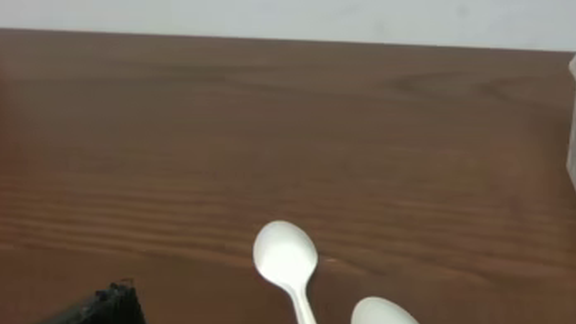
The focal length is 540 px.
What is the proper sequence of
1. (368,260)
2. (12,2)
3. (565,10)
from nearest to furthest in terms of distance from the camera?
(368,260) < (565,10) < (12,2)

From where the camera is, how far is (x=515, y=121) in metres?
0.446

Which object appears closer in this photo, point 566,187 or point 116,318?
point 116,318

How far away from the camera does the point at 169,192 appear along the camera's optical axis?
0.409 metres

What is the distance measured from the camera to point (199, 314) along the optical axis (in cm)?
31.5

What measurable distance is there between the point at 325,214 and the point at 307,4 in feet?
1.007

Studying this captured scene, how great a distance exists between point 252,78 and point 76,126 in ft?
0.531

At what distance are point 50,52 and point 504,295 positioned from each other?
0.551 metres

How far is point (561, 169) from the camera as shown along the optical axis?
38.5 cm

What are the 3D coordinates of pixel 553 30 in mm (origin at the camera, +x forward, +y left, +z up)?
(540, -289, 144)

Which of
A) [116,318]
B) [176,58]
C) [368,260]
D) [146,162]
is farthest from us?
[176,58]

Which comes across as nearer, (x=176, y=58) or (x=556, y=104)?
(x=556, y=104)

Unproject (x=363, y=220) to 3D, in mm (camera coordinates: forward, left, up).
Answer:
(362, -51, -39)

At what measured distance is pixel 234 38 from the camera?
63.9cm

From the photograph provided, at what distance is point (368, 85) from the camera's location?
52.2cm

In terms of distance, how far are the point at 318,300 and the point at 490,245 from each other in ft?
0.374

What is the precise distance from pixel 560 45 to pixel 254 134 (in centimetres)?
35.5

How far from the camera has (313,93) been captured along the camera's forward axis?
51.7 cm

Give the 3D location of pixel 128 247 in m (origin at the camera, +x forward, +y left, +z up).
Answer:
(0.365, 0.097, -0.053)

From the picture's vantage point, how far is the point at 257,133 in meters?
0.465

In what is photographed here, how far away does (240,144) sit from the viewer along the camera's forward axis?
0.453 metres

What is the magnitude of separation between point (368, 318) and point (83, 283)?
168mm

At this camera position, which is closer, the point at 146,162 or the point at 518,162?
the point at 518,162
